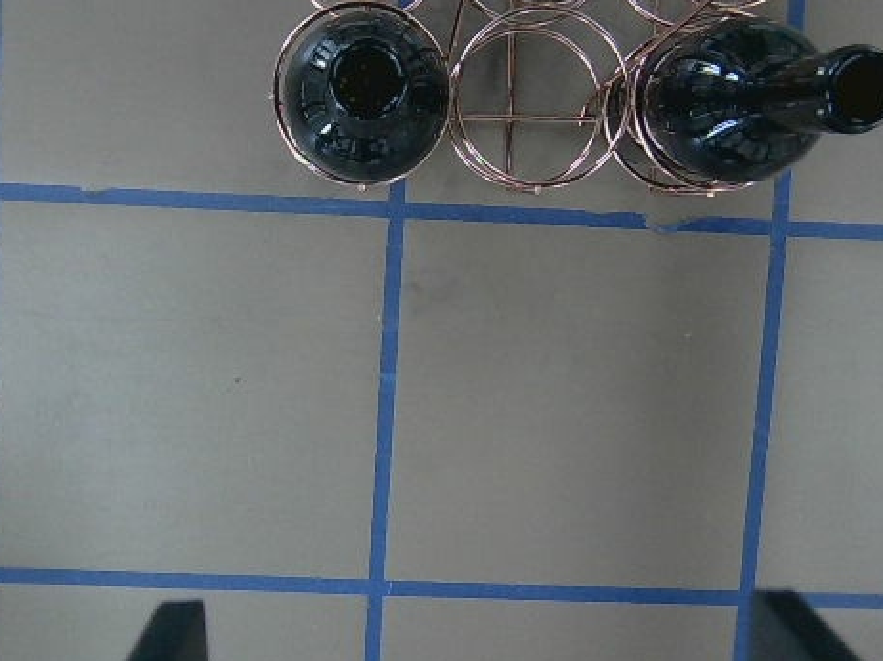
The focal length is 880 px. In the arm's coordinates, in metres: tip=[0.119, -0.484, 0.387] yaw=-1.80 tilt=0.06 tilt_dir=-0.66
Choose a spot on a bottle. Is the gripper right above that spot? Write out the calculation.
Bottle: pixel (738, 96)
Going straight down, the gripper lands at: (411, 360)
Offset right in the picture ≈ 0.129 m
Offset up in the picture ≈ 0.127 m
Picture right, in the arm's axes = (cos(yaw), sin(yaw)) = (cos(-1.80), sin(-1.80)) = (-0.227, -0.974)
Picture up, in the arm's axes = (-sin(yaw), cos(yaw)) = (0.974, -0.227)
Move = offset right × picture right + offset up × picture up = 0.129 × (-0.227, -0.974) + 0.127 × (0.974, -0.227) = (0.094, -0.154) m
Goal = tip + move = (0.119, -0.484) + (0.094, -0.154) = (0.213, -0.638) m
Distance to move = √(0.094² + (-0.154)²) = 0.180 m
Lined up (within 0.02 m)? 0.180 ≥ 0.02, so no
